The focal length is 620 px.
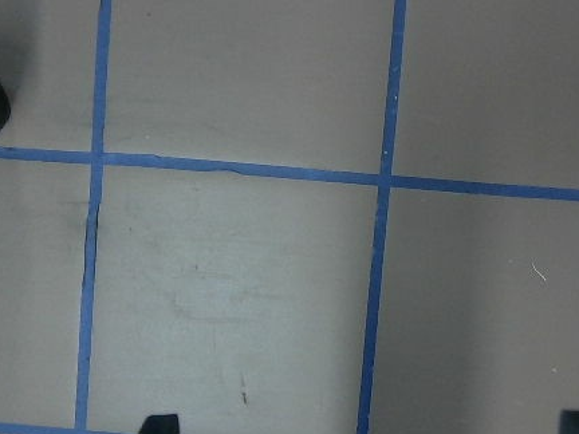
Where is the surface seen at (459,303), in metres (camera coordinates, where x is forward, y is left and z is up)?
(0.521, -0.144, -0.073)

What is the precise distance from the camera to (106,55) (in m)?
0.517

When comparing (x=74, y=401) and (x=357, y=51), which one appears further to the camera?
(x=74, y=401)

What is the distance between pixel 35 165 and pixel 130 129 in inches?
3.36

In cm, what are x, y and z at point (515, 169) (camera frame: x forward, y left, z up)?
(51.0, -18.9, 4.0)

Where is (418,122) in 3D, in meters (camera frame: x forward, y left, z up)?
(0.510, -0.108, 0.079)

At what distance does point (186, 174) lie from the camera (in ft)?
1.713

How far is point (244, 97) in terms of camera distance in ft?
1.689

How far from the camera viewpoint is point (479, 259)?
20.35 inches

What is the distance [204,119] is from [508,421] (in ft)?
1.194

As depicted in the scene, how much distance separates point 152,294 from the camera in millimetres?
532

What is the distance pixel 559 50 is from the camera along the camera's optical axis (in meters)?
0.500

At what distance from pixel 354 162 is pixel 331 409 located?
211 mm

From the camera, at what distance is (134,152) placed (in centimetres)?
52.3

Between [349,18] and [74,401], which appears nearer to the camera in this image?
[349,18]

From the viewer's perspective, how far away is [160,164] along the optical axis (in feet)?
1.714

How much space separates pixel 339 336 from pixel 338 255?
7.0cm

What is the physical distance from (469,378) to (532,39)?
0.290 meters

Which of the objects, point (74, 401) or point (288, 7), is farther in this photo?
point (74, 401)

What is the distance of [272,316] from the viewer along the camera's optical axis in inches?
20.81

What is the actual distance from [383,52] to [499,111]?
10.8 cm
